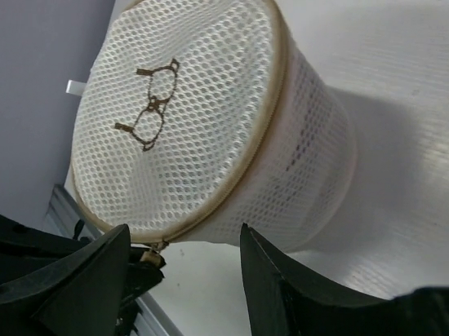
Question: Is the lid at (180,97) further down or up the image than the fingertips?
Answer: Up.

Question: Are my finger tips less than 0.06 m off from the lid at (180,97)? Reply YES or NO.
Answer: NO.

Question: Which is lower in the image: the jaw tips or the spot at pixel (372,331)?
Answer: The spot at pixel (372,331).

